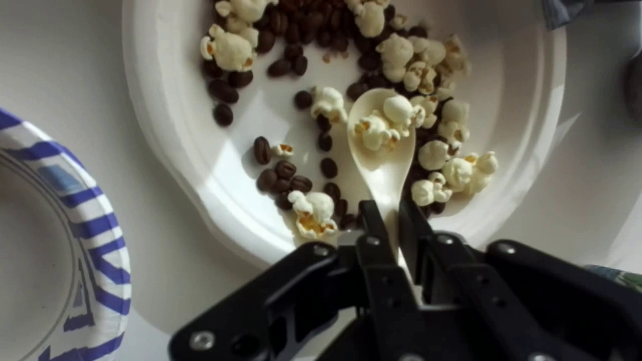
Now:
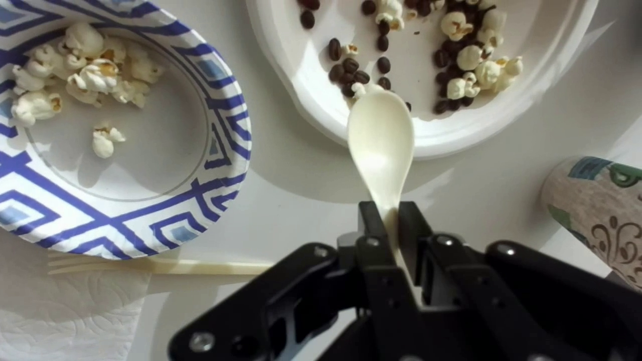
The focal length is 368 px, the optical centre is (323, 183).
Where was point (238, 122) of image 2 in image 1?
[106, 257]
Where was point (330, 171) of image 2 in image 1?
hidden
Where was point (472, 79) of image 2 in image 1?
[441, 180]
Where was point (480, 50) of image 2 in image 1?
[446, 145]
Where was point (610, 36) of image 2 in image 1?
[581, 128]
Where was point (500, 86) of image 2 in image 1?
[475, 188]
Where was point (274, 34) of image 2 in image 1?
[171, 131]
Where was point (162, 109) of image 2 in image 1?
[3, 242]
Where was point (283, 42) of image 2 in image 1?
[186, 142]
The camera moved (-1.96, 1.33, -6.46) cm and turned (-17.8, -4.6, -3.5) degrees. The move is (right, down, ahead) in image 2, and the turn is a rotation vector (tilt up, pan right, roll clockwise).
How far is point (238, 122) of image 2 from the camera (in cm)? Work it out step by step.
Match in image 1: (106, 257)
Lens distortion: small
Without the rotation = (106, 257) rotated by (17.8, 4.6, 3.5) degrees = (145, 129)
Shift in x = 145 - 238 = -93 px
Pixels from centre = 145 - 323 = -178 px
Depth = (focal length · move right - pixels from centre · move ahead) / shift = (368 · (-1.96) - (-178) · (-6.46)) / (-93) = (-721.28 - 1149.88) / (-93) = -1871.16 / (-93) = 20.1 cm
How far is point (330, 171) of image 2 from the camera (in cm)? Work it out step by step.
Match in image 1: hidden, so can't triangulate
Depth ≈ 26.9 cm
